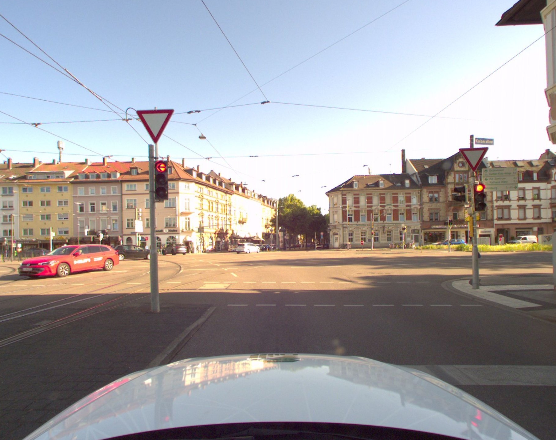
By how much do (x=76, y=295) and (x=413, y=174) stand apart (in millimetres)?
63863

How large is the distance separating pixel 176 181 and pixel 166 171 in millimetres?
55088

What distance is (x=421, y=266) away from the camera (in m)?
16.4

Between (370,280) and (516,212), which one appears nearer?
(370,280)

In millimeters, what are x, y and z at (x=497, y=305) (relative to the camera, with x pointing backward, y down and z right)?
(-6886, 1954, 5034)

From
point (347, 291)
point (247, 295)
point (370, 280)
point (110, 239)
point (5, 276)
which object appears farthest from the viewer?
point (110, 239)

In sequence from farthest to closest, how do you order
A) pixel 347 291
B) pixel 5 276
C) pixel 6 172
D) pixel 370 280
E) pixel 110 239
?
pixel 6 172 > pixel 110 239 > pixel 5 276 > pixel 370 280 > pixel 347 291

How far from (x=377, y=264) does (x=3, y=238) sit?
7119 cm

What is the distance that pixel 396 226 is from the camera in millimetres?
58043

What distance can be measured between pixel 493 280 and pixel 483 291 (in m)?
2.32

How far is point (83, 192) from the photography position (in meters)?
57.8

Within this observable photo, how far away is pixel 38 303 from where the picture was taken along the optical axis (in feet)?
23.3

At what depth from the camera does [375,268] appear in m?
15.8

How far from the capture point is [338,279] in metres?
11.5

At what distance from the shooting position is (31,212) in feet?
188

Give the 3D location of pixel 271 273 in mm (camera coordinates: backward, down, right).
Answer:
(-13586, 2444, -323)

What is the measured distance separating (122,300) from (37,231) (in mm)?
65979

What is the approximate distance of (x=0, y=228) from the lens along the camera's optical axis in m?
57.0

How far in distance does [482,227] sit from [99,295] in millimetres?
64208

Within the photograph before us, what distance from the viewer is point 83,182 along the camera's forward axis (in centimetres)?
5761

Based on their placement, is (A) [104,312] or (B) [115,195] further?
(B) [115,195]

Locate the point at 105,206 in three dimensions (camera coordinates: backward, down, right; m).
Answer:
(-57.65, -2.46, -33.78)

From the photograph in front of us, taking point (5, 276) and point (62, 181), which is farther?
point (62, 181)
